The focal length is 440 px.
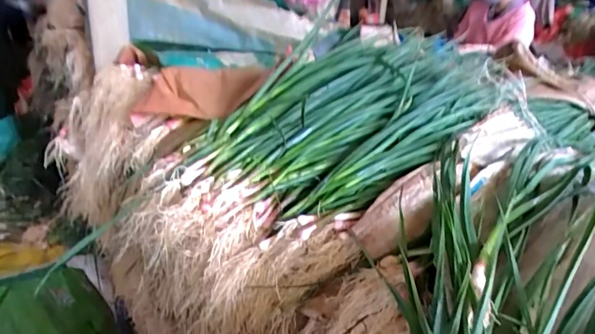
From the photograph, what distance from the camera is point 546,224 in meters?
0.468

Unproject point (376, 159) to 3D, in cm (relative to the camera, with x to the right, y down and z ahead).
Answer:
(10.7, -1.0, 59.7)

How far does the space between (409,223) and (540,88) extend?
2.178ft

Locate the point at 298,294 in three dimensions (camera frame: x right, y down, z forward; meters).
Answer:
(0.001, 0.152, 0.528)

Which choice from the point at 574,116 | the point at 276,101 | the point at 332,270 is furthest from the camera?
the point at 574,116

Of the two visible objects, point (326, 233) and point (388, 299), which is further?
point (326, 233)

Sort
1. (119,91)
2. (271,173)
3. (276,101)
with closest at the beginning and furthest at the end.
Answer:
(271,173) → (276,101) → (119,91)

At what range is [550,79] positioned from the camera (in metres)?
1.017

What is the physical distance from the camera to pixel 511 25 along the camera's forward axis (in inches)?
73.13

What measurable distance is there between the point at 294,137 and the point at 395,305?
0.994ft

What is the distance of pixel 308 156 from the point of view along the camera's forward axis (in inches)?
24.83

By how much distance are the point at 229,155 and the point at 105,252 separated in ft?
1.952

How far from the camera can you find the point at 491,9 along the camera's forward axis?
6.137ft

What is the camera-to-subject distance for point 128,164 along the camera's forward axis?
742mm

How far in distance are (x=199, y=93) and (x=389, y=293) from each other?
560mm

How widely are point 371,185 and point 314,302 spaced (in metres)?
0.170

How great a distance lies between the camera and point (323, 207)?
56.5cm

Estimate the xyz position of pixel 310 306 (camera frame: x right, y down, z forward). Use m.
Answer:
(0.015, 0.162, 0.513)

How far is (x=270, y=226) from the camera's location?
0.563 metres

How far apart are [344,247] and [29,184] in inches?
57.27

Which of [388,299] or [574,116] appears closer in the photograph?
[388,299]

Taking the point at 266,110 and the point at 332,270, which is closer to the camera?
the point at 332,270

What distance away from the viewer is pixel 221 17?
967 millimetres
